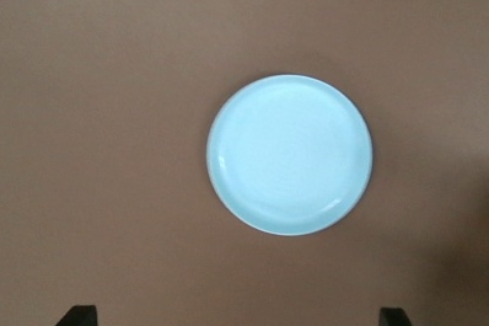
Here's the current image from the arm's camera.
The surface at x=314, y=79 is 2 cm above the table.
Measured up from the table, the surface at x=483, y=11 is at 0 cm.
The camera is 55 cm above the table.
